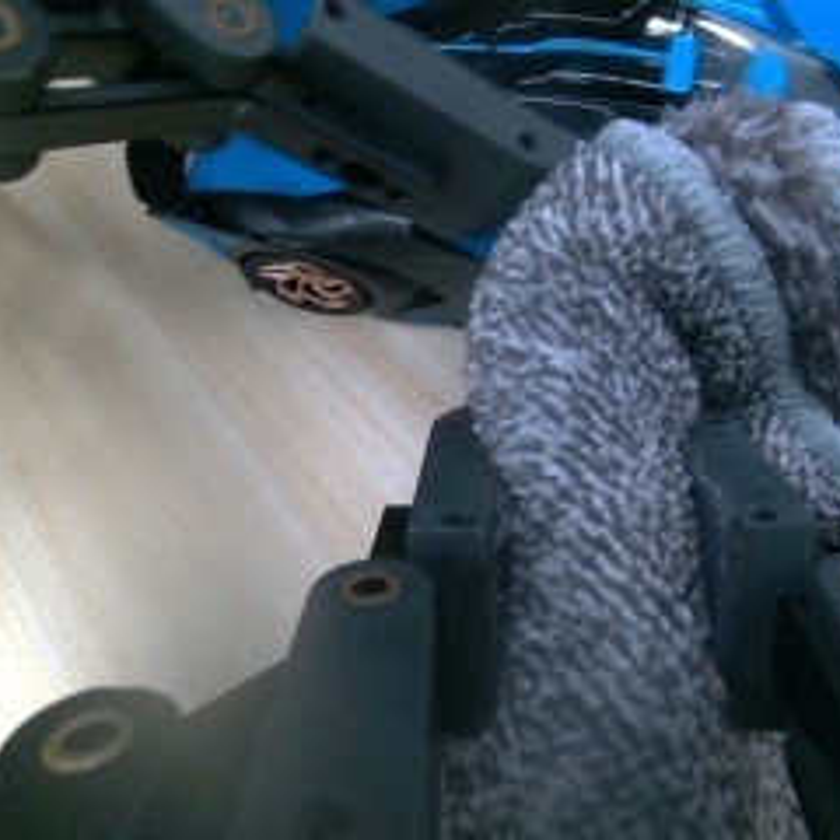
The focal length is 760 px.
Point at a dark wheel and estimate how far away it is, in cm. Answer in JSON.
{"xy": [295, 278], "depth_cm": 13.6}
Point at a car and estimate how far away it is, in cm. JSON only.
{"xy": [596, 61], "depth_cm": 11.5}
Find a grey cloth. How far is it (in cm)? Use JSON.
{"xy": [687, 288], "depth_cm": 7.3}
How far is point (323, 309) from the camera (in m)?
0.14
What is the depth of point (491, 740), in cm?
6.5
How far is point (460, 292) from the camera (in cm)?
12.8
